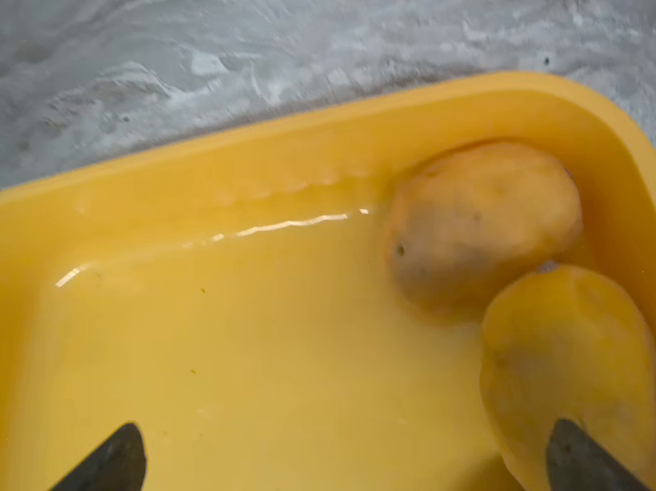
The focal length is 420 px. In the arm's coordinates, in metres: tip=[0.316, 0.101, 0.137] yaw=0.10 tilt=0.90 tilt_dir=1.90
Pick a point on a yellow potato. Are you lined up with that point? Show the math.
Yellow potato: at (566, 340)
Going straight down, the gripper lands at: (420, 422)
Gap right in the picture ≈ 0.060 m
Gap up in the picture ≈ 0.027 m
Picture right, in the arm's axes = (cos(yaw), sin(yaw)) = (cos(0.10), sin(0.10)) = (0.995, 0.100)
Picture up, in the arm's axes = (-sin(yaw), cos(yaw)) = (-0.100, 0.995)
Move = gap right × picture right + gap up × picture up = 0.060 × (0.995, 0.100) + 0.027 × (-0.100, 0.995) = (0.057, 0.033) m
Target = tip + move = (0.316, 0.101) + (0.057, 0.033) = (0.373, 0.134) m
Length of the move = √(0.057² + 0.033²) = 0.066 m
Lined up (within 0.02 m)? 0.066 ≥ 0.02, so no
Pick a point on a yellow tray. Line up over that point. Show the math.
Yellow tray: at (167, 287)
Going straight down, the gripper lands at: (420, 422)
Gap right in the picture ≈ -0.154 m
Gap up in the picture ≈ 0.070 m
Picture right, in the arm's axes = (cos(yaw), sin(yaw)) = (cos(0.10), sin(0.10)) = (0.995, 0.100)
Picture up, in the arm's axes = (-sin(yaw), cos(yaw)) = (-0.100, 0.995)
Move = gap right × picture right + gap up × picture up = -0.154 × (0.995, 0.100) + 0.070 × (-0.100, 0.995) = (-0.160, 0.054) m
Target = tip + move = (0.316, 0.101) + (-0.160, 0.054) = (0.156, 0.155) m
Length of the move = √((-0.160)² + 0.054²) = 0.169 m
Lined up already (within 0.02 m)? 0.169 ≥ 0.02, so no
